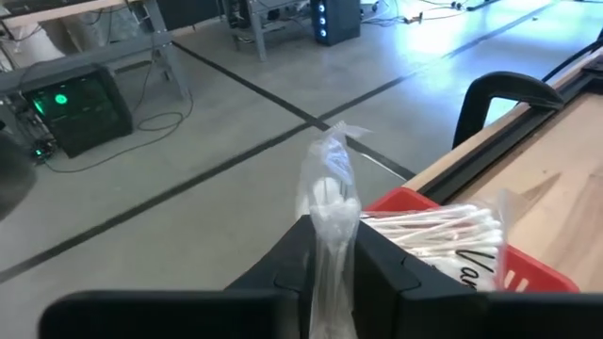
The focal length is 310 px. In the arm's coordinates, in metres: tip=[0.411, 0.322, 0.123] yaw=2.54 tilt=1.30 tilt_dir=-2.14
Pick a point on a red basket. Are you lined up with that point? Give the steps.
Red basket: at (530, 277)
Where the gripper would land if lowered straight down: (331, 225)
Error right in the image: about 0.102 m
Error up in the image: about 0.020 m (as if seen from straight overhead; perspective puts the point's pixel below the landing spot)
Image right, in the arm's axes = (cos(yaw), sin(yaw)) = (cos(2.54), sin(2.54)) = (-0.824, 0.566)
Image up, in the arm's axes = (-sin(yaw), cos(yaw)) = (-0.566, -0.824)
Move = error right * image right + error up * image up = 0.102 * (-0.824, 0.566) + 0.020 * (-0.566, -0.824) = (-0.095, 0.041) m
Goal = tip + move = (0.411, 0.322) + (-0.095, 0.041) = (0.316, 0.363) m
Distance to move = sqrt((-0.095)^2 + 0.041^2) = 0.103 m
Lined up (within 0.02 m)? 0.103 >= 0.02, so no
